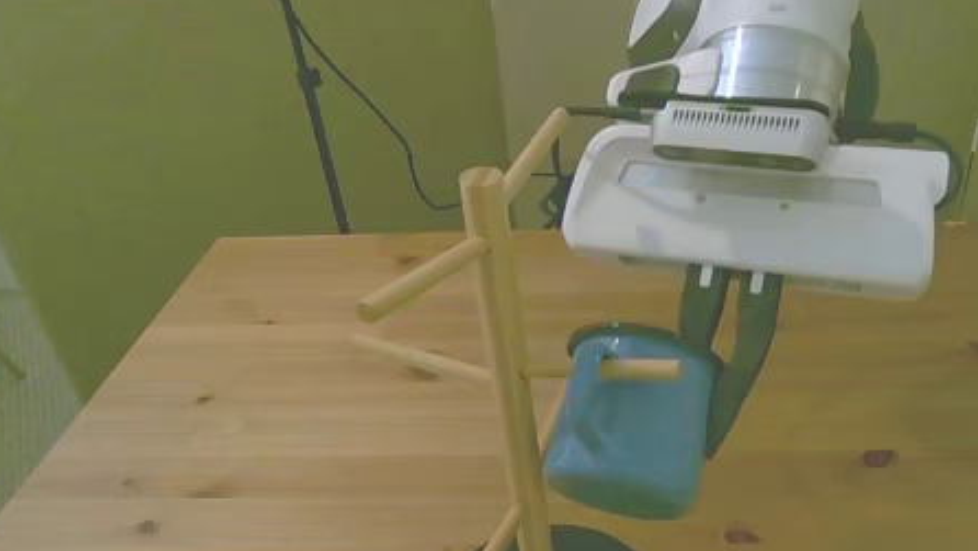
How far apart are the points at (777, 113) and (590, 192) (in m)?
0.110
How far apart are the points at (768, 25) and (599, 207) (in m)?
0.132
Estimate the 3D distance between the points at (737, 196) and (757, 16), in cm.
9.7
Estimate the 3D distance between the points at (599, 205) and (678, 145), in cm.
5.5
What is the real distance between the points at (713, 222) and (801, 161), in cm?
5.7
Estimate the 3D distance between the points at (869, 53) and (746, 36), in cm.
16.6
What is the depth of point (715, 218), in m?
0.461
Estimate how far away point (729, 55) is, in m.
0.461
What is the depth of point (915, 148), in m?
0.444
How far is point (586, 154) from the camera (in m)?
0.487
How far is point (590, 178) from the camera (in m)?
0.485
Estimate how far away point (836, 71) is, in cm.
46.5
